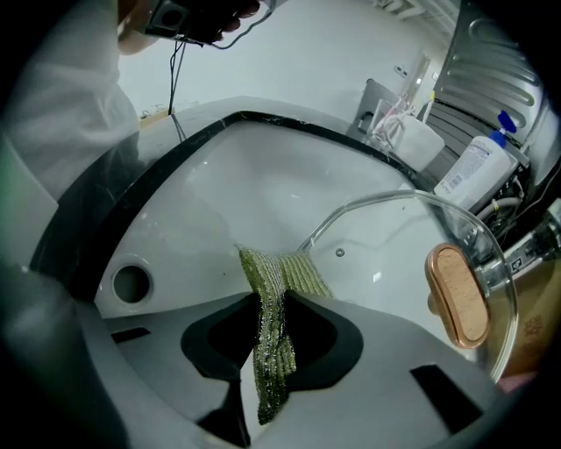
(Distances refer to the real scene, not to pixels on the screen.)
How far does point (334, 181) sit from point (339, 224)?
70 mm

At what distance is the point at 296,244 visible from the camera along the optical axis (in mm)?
177

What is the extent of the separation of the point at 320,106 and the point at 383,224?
397mm

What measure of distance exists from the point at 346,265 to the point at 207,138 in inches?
10.05

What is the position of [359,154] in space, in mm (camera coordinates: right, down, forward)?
(132, -114, 182)

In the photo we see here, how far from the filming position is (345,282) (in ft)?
0.642

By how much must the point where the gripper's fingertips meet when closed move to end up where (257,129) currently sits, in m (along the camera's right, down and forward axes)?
(-0.024, -0.189, 0.057)

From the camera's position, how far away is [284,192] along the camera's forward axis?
19.2cm

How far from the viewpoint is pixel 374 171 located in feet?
0.626

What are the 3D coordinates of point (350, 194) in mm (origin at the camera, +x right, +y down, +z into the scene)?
(118, -50, 201)

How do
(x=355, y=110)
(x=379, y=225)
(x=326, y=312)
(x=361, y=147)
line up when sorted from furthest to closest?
(x=355, y=110) > (x=379, y=225) > (x=361, y=147) > (x=326, y=312)

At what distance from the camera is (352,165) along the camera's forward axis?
18.8cm

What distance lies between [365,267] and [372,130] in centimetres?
33.9

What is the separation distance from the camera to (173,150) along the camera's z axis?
6.7cm

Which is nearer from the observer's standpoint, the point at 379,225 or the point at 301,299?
the point at 301,299

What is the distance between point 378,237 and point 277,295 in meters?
0.207

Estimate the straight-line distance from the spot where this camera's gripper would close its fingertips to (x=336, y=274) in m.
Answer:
0.138

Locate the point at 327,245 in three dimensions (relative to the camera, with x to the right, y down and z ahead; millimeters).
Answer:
(78, 35, 204)

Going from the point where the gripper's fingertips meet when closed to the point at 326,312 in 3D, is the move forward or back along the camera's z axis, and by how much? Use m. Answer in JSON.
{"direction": "back", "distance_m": 0.040}

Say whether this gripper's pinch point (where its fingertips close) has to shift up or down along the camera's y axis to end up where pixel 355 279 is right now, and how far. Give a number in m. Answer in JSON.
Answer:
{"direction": "down", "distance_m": 0.041}

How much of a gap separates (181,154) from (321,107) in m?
0.455

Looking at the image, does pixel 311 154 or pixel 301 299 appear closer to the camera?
pixel 301 299

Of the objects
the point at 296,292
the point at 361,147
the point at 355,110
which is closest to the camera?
the point at 296,292

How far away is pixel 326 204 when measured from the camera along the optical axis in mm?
197

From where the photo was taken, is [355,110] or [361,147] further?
[355,110]

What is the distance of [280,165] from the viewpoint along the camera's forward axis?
0.191 m

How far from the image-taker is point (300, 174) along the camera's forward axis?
19.6 centimetres
